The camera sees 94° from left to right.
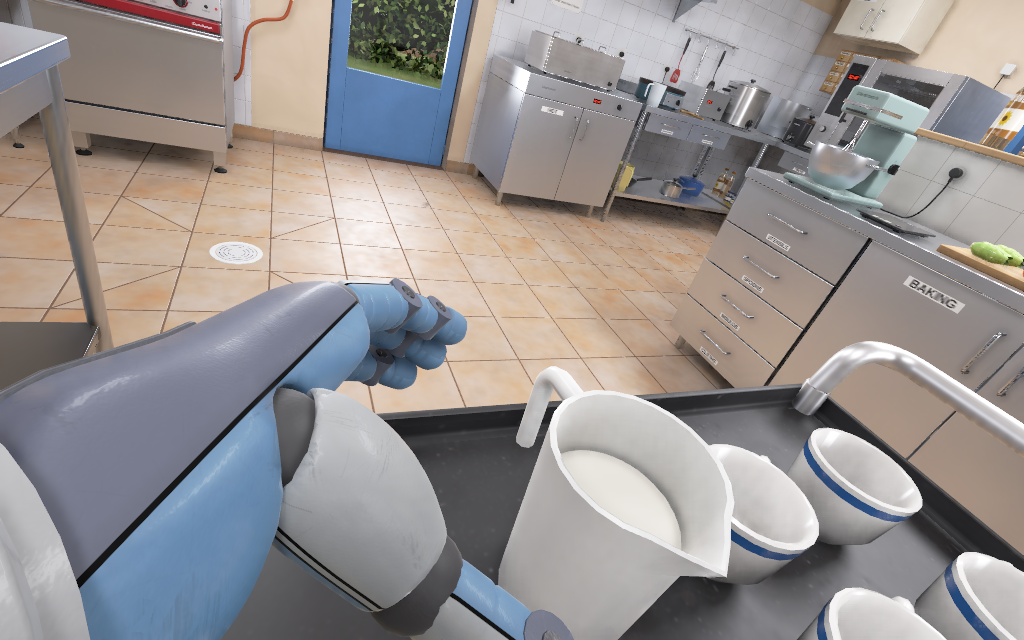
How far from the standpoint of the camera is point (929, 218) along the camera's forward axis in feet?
5.995

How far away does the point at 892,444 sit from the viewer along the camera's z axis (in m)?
1.478

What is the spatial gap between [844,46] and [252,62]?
4.681 metres

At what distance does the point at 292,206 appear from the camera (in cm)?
251.0

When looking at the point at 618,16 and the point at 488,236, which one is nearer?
the point at 488,236

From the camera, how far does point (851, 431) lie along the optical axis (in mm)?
470

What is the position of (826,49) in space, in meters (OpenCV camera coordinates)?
(2.802, -2.410, 4.263)

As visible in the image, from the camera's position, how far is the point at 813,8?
13.432 feet

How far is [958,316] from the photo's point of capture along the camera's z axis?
4.397 ft

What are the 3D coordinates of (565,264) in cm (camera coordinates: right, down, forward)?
(31.9, -33.1, 285.4)

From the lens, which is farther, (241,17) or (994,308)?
(241,17)

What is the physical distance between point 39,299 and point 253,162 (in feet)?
5.337

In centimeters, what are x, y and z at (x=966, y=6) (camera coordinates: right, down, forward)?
(322.8, -222.7, 339.9)

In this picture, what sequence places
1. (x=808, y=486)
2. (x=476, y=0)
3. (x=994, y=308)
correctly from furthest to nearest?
(x=476, y=0) → (x=994, y=308) → (x=808, y=486)

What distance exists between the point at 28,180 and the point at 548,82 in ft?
8.580

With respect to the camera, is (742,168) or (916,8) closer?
(916,8)

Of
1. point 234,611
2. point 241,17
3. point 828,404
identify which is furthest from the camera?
point 241,17

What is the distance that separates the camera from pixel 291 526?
0.072 meters

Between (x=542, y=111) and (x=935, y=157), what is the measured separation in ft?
6.604

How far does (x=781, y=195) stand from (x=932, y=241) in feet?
1.585

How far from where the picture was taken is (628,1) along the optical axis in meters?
3.514

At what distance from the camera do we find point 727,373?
2019 mm

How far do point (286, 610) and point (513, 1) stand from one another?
3771mm
